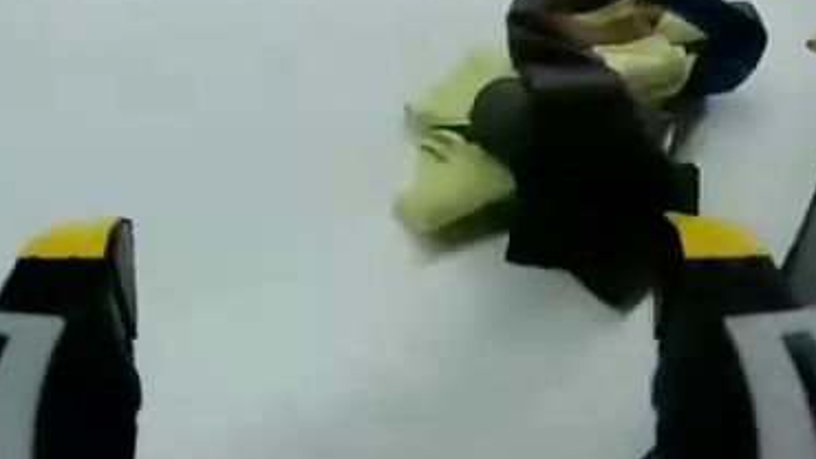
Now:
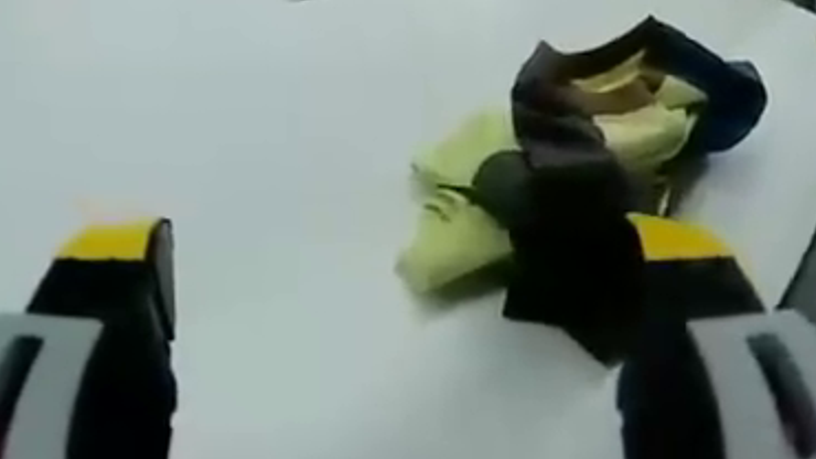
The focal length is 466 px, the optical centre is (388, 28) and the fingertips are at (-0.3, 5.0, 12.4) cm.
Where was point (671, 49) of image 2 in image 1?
out of view
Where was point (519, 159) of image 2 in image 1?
[517, 85]
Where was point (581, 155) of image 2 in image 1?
[583, 77]
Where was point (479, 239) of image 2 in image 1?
[479, 178]
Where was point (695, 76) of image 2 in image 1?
[694, 14]
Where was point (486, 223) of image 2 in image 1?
[485, 161]
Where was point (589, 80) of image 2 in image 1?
[587, 14]
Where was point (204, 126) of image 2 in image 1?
[190, 83]
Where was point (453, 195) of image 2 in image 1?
[449, 135]
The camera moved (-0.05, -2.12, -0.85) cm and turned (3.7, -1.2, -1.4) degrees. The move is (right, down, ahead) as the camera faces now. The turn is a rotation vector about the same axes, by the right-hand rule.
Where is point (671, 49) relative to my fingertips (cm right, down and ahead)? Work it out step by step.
Match in image 1: out of view, so can't triangulate
Depth by eye ~ 28.8 cm
Right of the camera ~ 20.2 cm
Down from the camera ~ 1.5 cm
Offset = (right, down, depth) - fingertips = (20.2, 1.5, 28.8) - (-0.3, 5.0, 12.4) = (20.5, -3.5, 16.4) cm
If I closed now, would that point be between the fingertips? no
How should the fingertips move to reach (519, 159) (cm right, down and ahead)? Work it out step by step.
Match in image 1: (517, 85)
Lens distortion: too large to triangulate
Depth by eye ~ 19.8 cm
Right of the camera ~ 5.9 cm
Down from the camera ~ 5.9 cm
Offset = (right, down, depth) - fingertips = (5.9, 5.9, 19.8) - (-0.3, 5.0, 12.4) = (6.2, 0.9, 7.4) cm
If I closed now, would that point be between the fingertips? no
